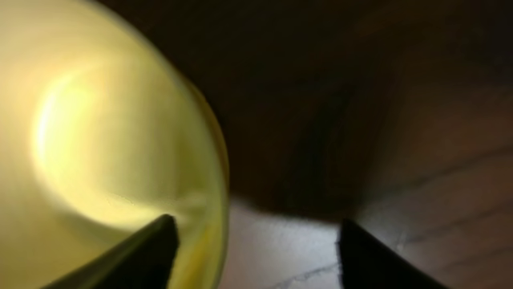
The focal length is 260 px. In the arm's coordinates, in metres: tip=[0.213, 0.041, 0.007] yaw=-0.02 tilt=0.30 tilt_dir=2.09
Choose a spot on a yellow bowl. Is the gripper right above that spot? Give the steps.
Yellow bowl: pixel (113, 152)
Where the gripper would land: (261, 213)
Offset right in the image ≈ -0.073 m
Offset up in the image ≈ 0.025 m
Image right, in the arm's axes = (cos(yaw), sin(yaw)) = (cos(-0.02), sin(-0.02)) = (1.000, -0.020)
Image up, in the arm's axes = (-sin(yaw), cos(yaw)) = (0.020, 1.000)
Move = offset right × image right + offset up × image up = -0.073 × (1.000, -0.020) + 0.025 × (0.020, 1.000) = (-0.072, 0.026) m
Target = tip + move = (0.213, 0.041) + (-0.072, 0.026) = (0.141, 0.067) m
Length of the move = √((-0.072)² + 0.026²) = 0.077 m
Lined up (within 0.02 m)? 0.077 ≥ 0.02, so no
